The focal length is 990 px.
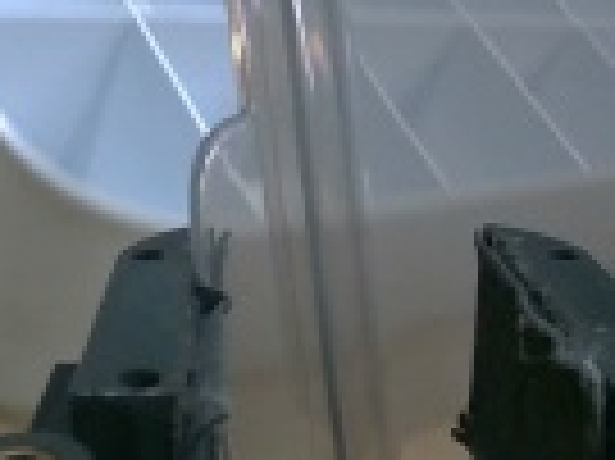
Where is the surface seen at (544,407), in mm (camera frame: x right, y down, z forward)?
(20, 15, 84)

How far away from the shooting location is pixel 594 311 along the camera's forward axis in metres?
0.085

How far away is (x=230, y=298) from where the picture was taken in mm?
91

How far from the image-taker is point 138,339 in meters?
0.080

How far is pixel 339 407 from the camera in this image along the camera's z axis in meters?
0.088

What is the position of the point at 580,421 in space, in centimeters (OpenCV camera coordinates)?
(2.1, 1.5, 7.7)

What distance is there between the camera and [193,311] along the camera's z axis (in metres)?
0.087

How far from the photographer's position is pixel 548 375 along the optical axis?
0.083m

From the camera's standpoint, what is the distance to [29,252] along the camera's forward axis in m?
0.171

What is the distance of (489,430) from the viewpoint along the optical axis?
0.098m

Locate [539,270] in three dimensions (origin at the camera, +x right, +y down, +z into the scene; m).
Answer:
(0.022, 0.004, 0.093)

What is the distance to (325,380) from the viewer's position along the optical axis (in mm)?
88
